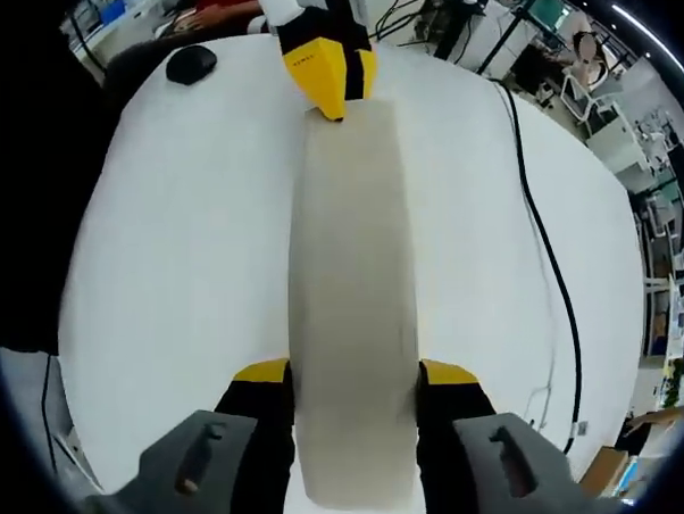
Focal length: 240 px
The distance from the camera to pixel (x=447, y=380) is eighty-one millimetres.
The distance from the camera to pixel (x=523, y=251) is one hundred ninety millimetres.
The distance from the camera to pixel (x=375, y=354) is ninety-four millimetres.
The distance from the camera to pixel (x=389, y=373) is ninety-two millimetres.
